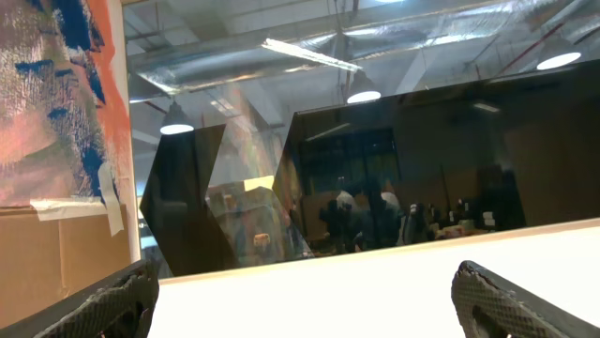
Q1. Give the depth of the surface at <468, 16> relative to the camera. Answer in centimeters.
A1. 88.5 cm

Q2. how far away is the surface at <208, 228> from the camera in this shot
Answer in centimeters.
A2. 90.2 cm

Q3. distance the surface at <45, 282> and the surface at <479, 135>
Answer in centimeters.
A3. 108.6 cm

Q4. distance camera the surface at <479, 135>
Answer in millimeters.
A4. 849 mm

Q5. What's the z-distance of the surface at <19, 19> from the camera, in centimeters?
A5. 64.2 cm

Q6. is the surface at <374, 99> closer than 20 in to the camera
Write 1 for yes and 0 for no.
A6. 0

